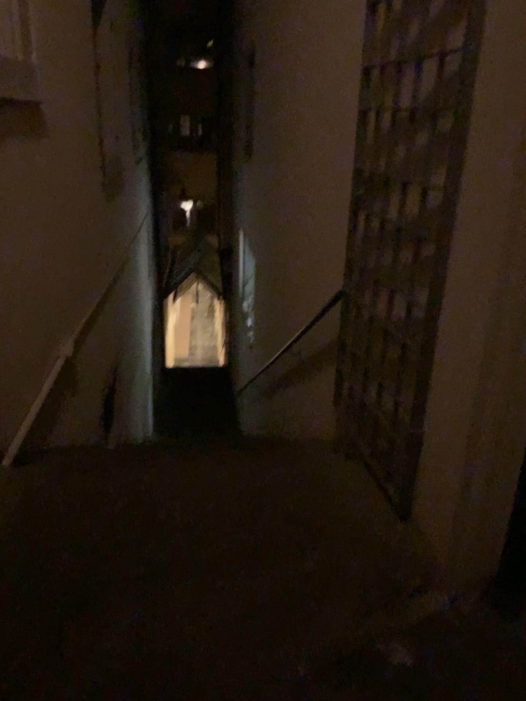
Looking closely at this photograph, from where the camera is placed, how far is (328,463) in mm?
2506

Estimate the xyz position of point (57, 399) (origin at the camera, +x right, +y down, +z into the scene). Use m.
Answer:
(-1.36, 0.38, 3.86)

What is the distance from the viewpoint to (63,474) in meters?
2.35

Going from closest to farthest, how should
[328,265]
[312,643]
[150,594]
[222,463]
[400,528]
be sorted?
[312,643] < [150,594] < [400,528] < [222,463] < [328,265]

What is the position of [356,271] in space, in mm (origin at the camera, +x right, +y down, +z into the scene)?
(407, -310, 2516)

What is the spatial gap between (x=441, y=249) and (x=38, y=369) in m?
2.45

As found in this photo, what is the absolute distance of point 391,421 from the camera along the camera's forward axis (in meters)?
2.20

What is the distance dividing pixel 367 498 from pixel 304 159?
2.50 m

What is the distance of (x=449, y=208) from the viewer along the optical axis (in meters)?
1.70

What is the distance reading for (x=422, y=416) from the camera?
1914 millimetres

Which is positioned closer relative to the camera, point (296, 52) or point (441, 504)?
point (441, 504)

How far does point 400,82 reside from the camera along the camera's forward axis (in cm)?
205

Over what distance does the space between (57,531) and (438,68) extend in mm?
1954

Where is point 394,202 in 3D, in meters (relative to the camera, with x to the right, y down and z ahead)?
(0.49, -0.51, 2.13)

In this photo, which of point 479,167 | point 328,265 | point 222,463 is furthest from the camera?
point 328,265

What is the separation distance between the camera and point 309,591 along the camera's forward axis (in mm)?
1808

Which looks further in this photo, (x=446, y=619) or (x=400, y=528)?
(x=400, y=528)

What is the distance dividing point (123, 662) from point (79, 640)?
15cm

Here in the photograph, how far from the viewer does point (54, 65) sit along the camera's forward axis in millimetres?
3588

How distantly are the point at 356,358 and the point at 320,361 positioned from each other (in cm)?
142

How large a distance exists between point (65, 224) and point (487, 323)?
10.6ft

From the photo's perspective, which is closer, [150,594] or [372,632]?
[372,632]

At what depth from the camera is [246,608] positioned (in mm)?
1740
